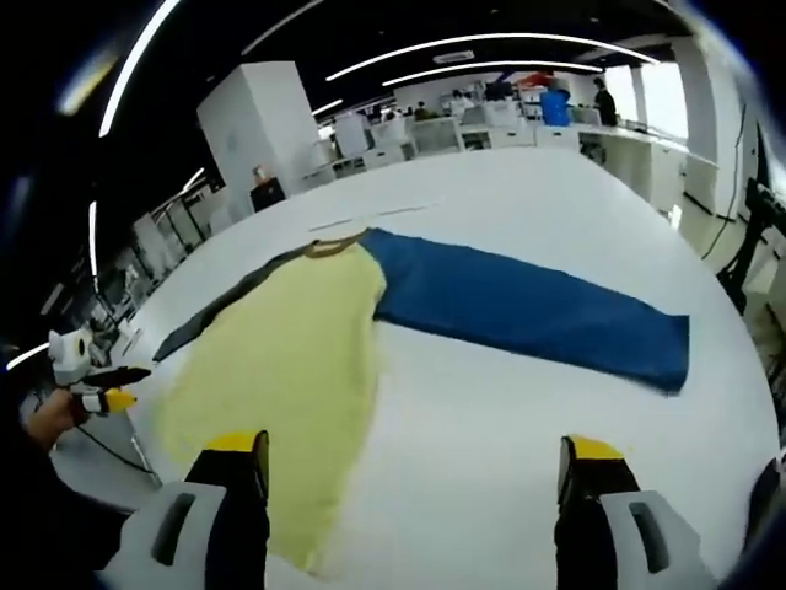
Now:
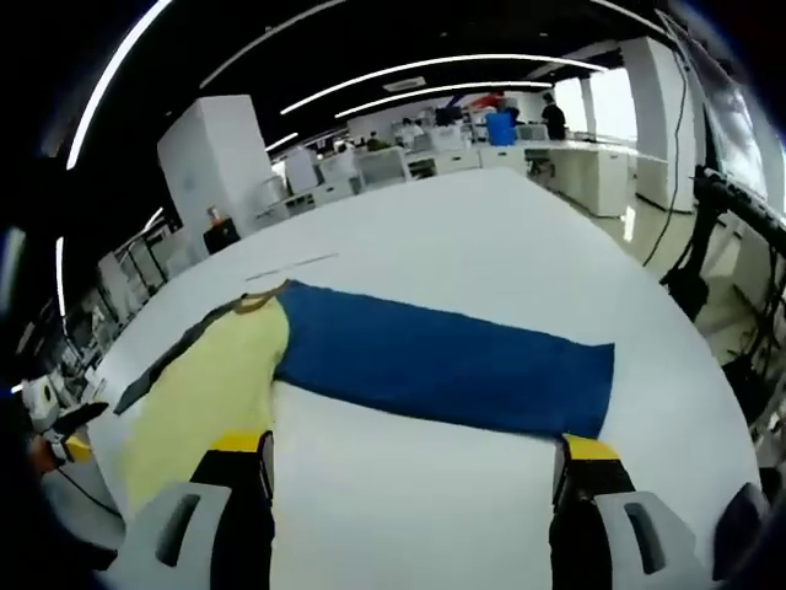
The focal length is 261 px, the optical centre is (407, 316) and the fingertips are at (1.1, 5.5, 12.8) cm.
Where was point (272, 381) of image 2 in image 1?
[372, 320]
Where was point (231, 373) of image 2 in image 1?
[316, 313]
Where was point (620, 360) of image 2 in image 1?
[694, 332]
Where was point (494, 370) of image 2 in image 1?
[600, 323]
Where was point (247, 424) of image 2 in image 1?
[343, 365]
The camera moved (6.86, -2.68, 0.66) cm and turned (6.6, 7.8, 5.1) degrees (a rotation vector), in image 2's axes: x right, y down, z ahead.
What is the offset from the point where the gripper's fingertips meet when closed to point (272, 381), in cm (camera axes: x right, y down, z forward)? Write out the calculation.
Match in image 1: (372, 320)
Lens distortion: too large to triangulate
Depth ≈ 23.6 cm
Right of the camera ≈ -13.9 cm
Down from the camera ≈ 6.7 cm
From the fingertips = (right, down, depth) - fingertips = (-13.9, 6.7, 23.6) - (1.1, 5.5, 12.8) = (-15.0, 1.2, 10.8) cm
Between the fingers? no
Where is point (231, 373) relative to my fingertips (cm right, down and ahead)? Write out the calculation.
Match in image 1: (316, 313)
Lens distortion: too large to triangulate
Depth ≈ 24.5 cm
Right of the camera ≈ -20.3 cm
Down from the camera ≈ 6.5 cm
From the fingertips = (right, down, depth) - fingertips = (-20.3, 6.5, 24.5) - (1.1, 5.5, 12.8) = (-21.4, 1.0, 11.7) cm
Between the fingers? no
